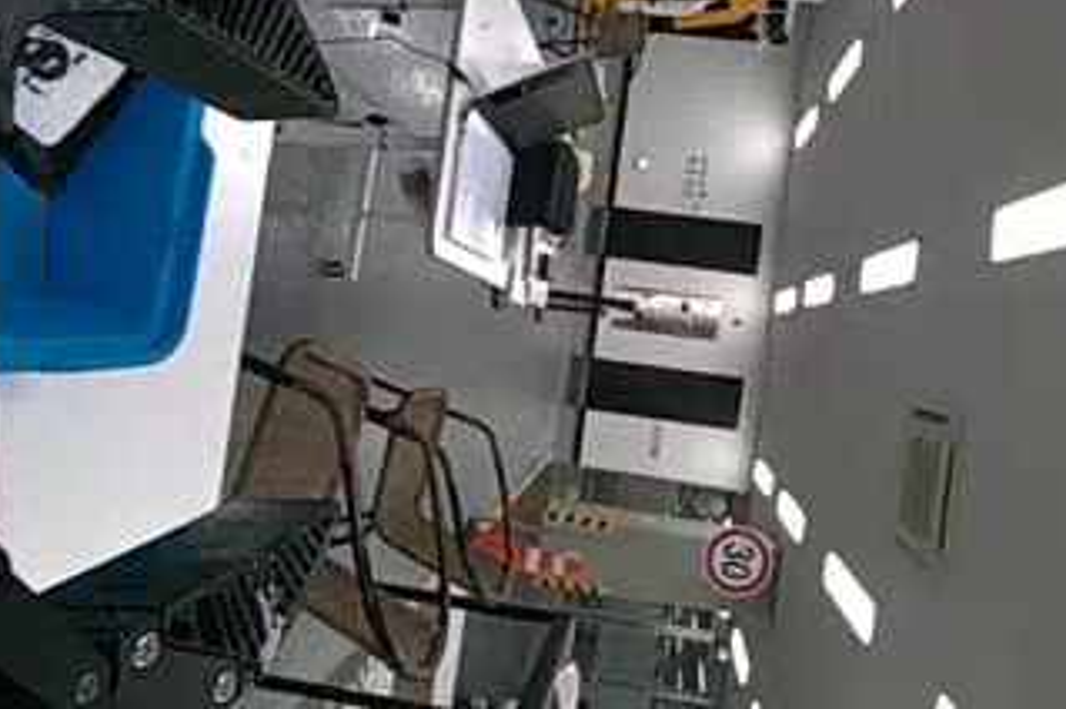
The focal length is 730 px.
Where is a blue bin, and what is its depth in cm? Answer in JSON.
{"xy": [95, 272], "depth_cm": 37.9}
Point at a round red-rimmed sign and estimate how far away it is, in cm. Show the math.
Location: (736, 560)
Edges: (715, 538), (764, 588)
Apparent size = sqrt((764 - 715)^2 + (588 - 538)^2) = 70 px
True size: about 47.5 cm
Distance from the camera = focal length * true size / apparent size = 730 * 47.5 / 70 = 495.4 cm
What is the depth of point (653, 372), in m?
9.829
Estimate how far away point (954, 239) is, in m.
4.292
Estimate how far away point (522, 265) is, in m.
1.855
